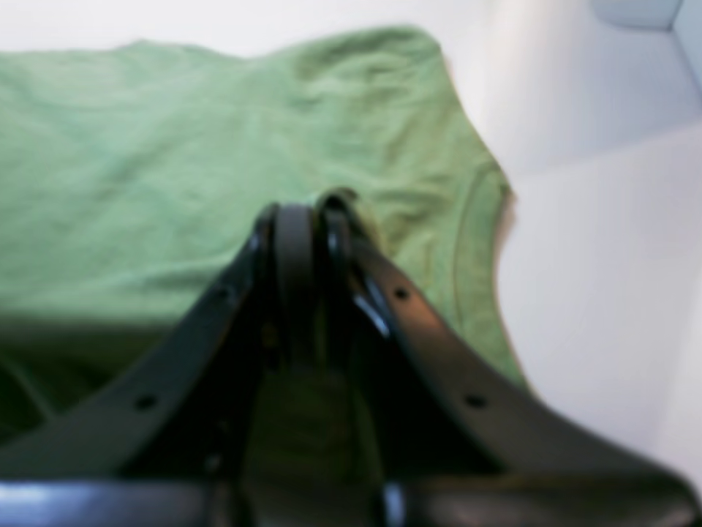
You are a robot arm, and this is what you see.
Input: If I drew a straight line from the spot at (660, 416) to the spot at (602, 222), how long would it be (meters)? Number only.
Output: 0.113
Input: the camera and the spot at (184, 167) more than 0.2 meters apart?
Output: yes
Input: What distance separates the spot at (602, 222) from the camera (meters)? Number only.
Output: 0.258
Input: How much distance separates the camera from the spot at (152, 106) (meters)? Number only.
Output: 0.342
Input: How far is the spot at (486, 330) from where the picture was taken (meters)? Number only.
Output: 0.222
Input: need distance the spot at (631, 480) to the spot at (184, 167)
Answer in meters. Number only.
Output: 0.314
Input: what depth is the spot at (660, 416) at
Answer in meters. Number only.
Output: 0.200
